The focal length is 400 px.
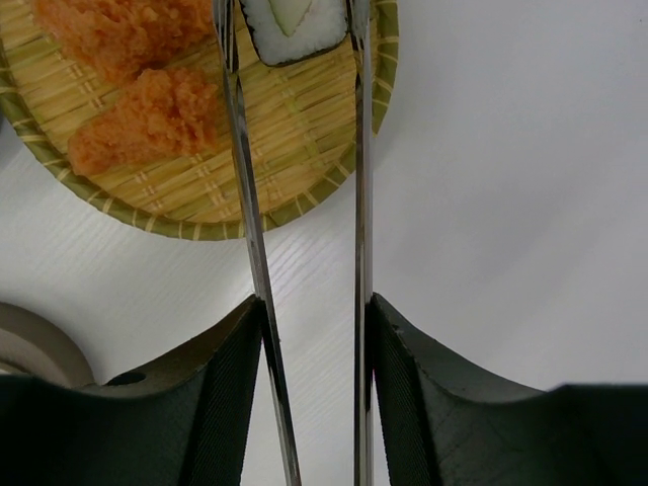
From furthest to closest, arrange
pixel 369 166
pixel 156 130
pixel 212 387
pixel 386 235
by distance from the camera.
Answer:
pixel 386 235, pixel 369 166, pixel 156 130, pixel 212 387

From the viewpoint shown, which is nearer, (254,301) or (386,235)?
(254,301)

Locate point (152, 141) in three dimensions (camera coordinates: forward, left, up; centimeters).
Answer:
(16.6, 7.2, 4.4)

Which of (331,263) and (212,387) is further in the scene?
(331,263)

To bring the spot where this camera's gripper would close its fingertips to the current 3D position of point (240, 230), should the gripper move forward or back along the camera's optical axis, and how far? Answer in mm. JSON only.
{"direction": "forward", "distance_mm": 51}

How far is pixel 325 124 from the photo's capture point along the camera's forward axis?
0.196m

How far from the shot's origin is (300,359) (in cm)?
25.3

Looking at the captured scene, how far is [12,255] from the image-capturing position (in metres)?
0.210

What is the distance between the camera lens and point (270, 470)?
0.918 feet

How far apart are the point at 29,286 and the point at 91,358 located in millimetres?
54

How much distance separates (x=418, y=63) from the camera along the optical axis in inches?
8.04

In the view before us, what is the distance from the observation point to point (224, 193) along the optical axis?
0.199 metres

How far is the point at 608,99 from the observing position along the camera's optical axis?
8.78 inches

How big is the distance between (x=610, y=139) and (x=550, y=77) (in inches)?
2.19

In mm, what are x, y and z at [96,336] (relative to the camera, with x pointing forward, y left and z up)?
(230, 133, -53)

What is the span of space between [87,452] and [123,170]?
0.175 metres

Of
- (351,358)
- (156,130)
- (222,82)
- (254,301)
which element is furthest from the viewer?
(351,358)

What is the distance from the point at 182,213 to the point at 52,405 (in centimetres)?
17.3

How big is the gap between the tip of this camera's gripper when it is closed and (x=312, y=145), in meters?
0.086

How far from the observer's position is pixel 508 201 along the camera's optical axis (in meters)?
0.236

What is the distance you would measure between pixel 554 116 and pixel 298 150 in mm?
148

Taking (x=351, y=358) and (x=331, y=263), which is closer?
(x=331, y=263)

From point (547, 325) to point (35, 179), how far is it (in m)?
0.320

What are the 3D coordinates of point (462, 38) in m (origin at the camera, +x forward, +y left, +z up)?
(0.203, -0.071, 0.107)

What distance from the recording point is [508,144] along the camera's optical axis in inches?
8.84

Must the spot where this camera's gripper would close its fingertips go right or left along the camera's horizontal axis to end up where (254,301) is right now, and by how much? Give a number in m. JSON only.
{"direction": "left", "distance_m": 0.019}

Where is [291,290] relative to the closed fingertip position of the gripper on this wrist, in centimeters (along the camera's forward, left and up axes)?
(8.8, 1.6, -0.6)
